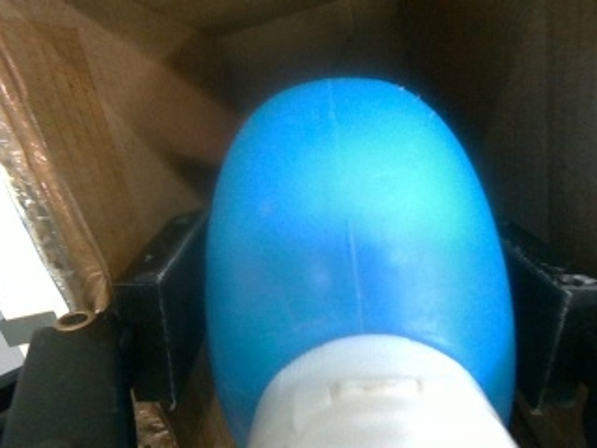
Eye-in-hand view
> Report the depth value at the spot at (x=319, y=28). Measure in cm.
The spot at (x=319, y=28) sits about 19.9 cm away.
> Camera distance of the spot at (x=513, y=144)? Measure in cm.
That's 10.3 cm.
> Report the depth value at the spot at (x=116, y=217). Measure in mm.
I'd say 74 mm.
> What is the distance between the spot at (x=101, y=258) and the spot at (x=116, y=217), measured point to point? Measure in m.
I'd say 0.011 m.
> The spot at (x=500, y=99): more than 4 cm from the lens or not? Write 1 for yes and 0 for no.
1
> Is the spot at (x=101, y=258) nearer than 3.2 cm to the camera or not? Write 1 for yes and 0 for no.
0
